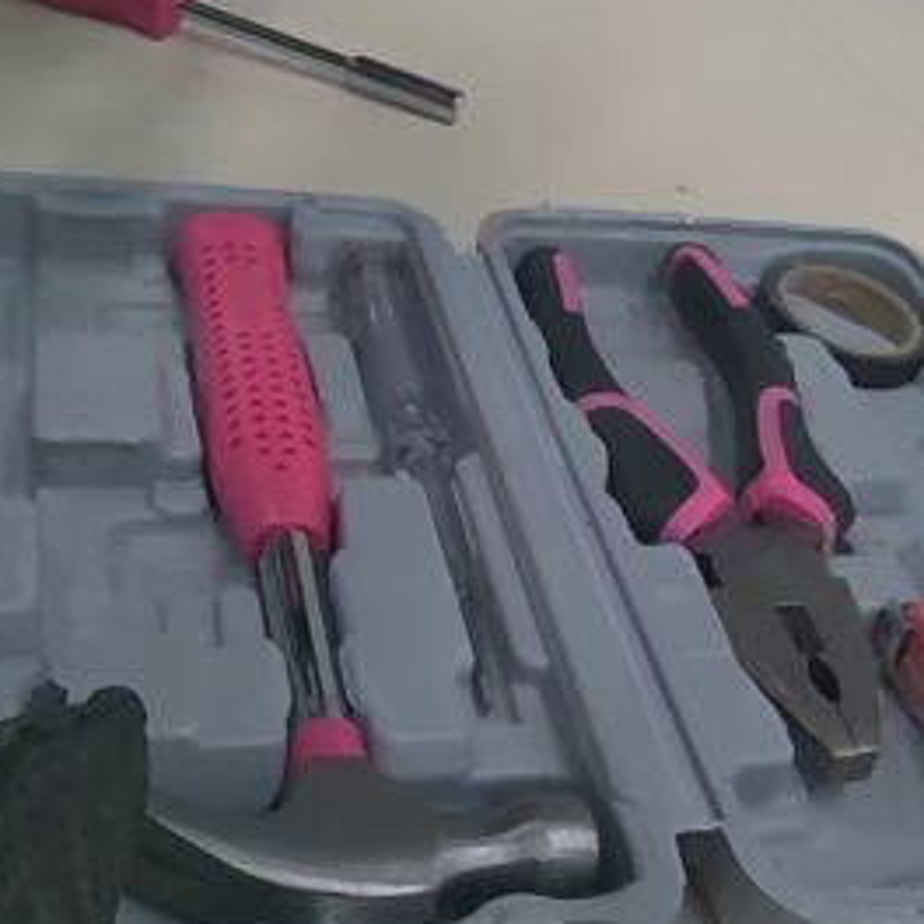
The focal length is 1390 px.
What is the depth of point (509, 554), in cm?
24.4
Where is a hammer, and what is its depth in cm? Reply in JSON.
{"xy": [351, 848], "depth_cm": 18.9}
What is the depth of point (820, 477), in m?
0.27
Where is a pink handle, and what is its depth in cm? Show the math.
Pixel: (267, 456)
Edge pixels: (198, 393), (309, 374)
Apparent size = sqrt((309 - 198)^2 + (393 - 374)^2) = 113 px
Physical size ≈ 2.1 cm
Distance from the camera = focal length * physical size / apparent size = 1390 * 2.1 / 113 = 25.8 cm
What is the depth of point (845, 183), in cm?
42.7
